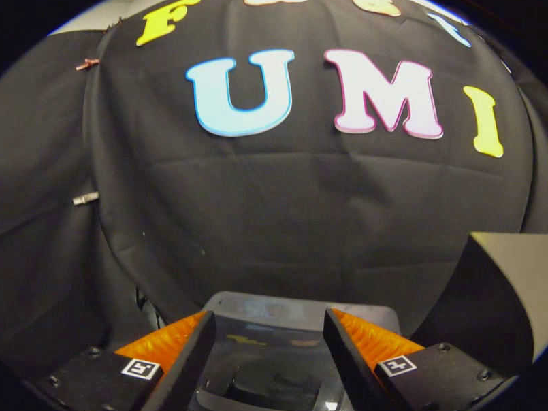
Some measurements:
[request] Camera-to-spot at pixel (x=122, y=241) range? No need to be exact.
[reply] About 29 inches.
[request] What's the depth to the spot at pixel (x=314, y=130)? No need to be exact.
[reply] About 22 inches.
[request] Compute the depth of the spot at pixel (x=402, y=131) in camera coordinates. No need to be exact.
[reply] About 21 inches.
[request] Estimate how far the spot at pixel (x=402, y=131) lies from the spot at pixel (x=179, y=115) in the physical scene. No need to be exact.
[reply] About 26 inches.
[request] From this vantage point, how far off is the spot at pixel (x=179, y=115)? No need to be exact.
[reply] About 23 inches.
[request] How far does the camera sit from the spot at pixel (x=205, y=80)? No need to be exact.
[reply] About 22 inches.
